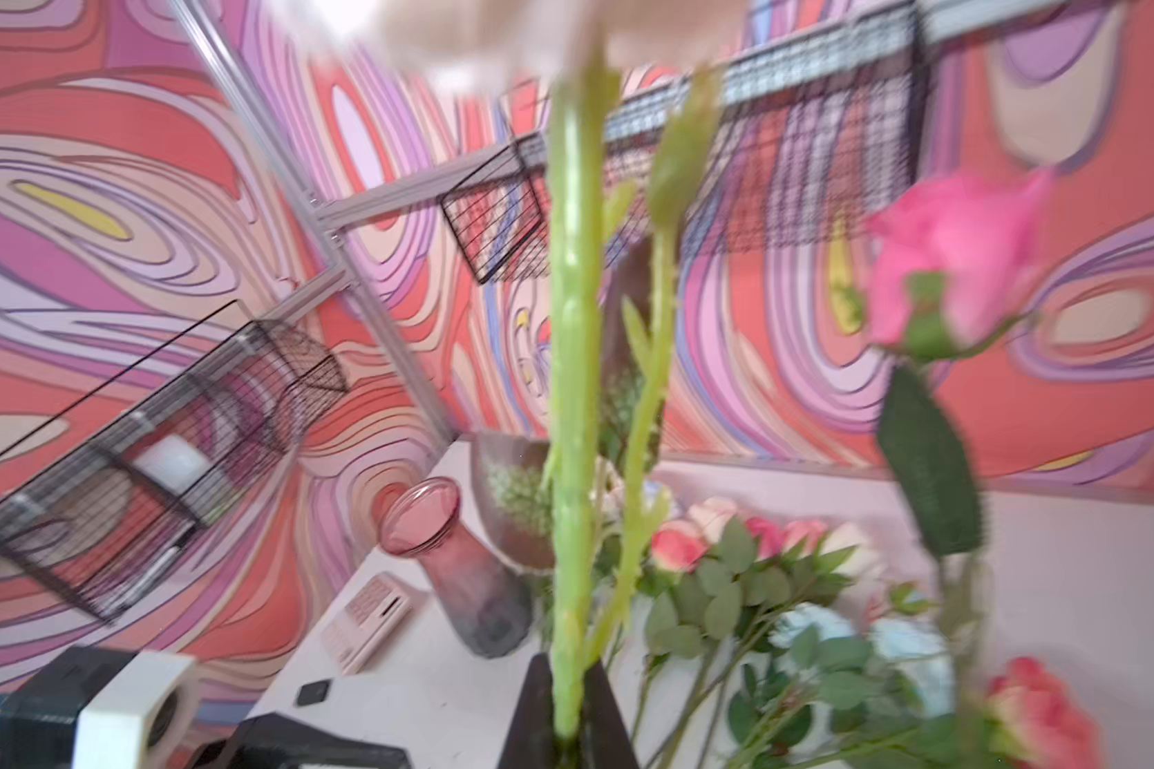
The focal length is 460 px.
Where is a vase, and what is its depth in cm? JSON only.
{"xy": [481, 591], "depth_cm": 53.7}
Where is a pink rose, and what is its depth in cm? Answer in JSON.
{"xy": [1048, 732], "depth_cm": 33.0}
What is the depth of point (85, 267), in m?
0.562
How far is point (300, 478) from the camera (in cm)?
78.5
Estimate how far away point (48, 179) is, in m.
0.532
